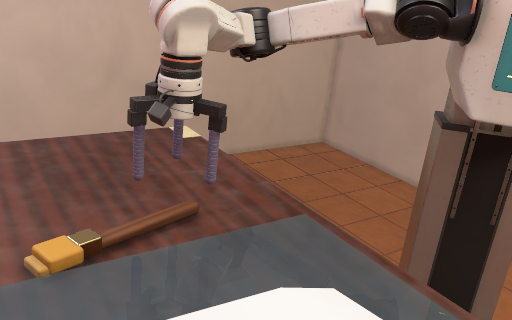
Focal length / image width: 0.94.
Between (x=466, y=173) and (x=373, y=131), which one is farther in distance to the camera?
(x=373, y=131)

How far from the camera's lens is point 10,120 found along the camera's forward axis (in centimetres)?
244.6

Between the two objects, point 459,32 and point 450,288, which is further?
point 450,288

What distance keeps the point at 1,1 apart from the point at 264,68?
1587mm

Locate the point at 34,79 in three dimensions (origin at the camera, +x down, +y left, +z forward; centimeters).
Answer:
(-40.8, 112.3, 244.2)

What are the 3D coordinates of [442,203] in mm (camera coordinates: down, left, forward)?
(108, -465, 1201)

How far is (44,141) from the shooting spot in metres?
1.105

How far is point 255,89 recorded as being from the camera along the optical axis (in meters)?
3.242

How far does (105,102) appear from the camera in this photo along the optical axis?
8.829ft

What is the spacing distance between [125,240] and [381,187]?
2.498 m

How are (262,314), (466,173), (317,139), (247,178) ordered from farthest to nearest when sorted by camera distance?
1. (317,139)
2. (466,173)
3. (247,178)
4. (262,314)

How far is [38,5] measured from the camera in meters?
2.335

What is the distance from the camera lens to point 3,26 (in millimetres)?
2283

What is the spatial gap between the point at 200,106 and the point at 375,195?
2331 mm

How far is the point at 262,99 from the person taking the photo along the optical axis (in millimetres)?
3305

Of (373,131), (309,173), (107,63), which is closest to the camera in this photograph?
(107,63)

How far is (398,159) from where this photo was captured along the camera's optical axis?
319.2 cm

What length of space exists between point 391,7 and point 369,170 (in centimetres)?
245.4

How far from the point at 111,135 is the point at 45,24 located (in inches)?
59.17

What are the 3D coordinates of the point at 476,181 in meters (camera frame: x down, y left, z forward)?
(0.052, -0.534, 1.166)

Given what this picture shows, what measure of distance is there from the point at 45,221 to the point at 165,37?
1.168ft

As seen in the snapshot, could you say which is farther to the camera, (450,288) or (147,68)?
(147,68)

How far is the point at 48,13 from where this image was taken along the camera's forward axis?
2372 millimetres
